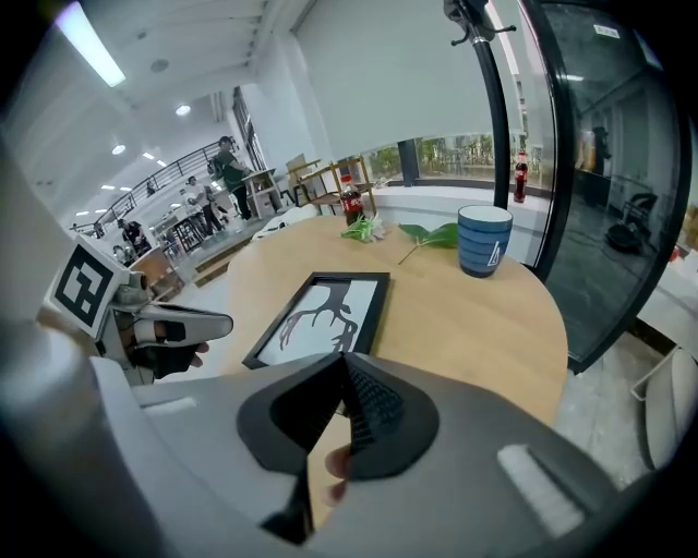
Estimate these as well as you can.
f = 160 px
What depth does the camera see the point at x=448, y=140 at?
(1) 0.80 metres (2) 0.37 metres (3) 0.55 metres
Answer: (1)
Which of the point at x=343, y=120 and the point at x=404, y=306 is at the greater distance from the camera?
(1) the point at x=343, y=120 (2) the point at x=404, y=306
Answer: (1)
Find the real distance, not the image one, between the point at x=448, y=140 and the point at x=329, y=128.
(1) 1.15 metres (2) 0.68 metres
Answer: (1)
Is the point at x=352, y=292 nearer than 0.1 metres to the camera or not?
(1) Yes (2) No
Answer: (2)
